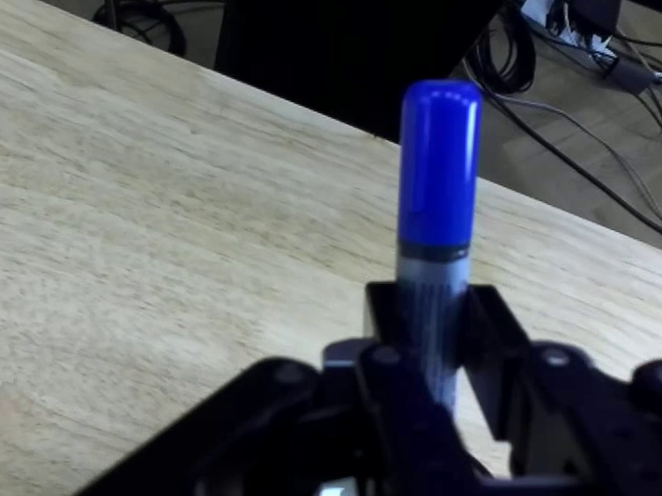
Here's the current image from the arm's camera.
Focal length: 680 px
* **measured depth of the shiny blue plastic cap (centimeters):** 15
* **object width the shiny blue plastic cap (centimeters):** 2
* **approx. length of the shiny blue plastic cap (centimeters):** 4
